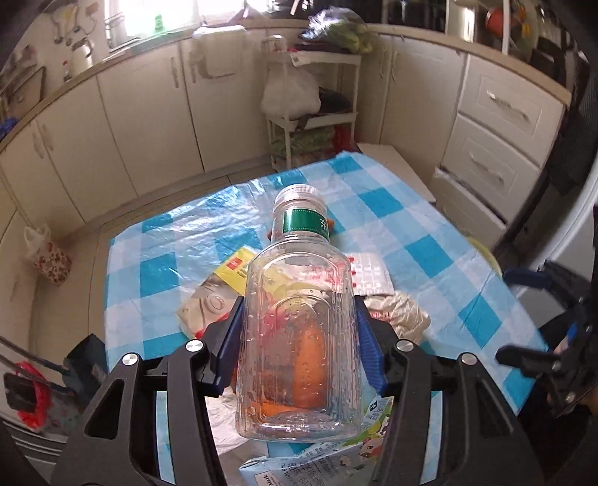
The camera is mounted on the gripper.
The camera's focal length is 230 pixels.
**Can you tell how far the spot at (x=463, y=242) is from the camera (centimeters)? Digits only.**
28.3

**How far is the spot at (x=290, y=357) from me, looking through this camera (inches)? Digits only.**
3.4

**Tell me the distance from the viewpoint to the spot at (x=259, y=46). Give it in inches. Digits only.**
27.0

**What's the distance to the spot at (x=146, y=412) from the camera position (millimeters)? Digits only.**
49

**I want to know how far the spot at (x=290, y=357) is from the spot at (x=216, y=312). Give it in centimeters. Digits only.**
13.8

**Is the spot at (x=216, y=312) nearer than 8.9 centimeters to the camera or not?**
Nope.

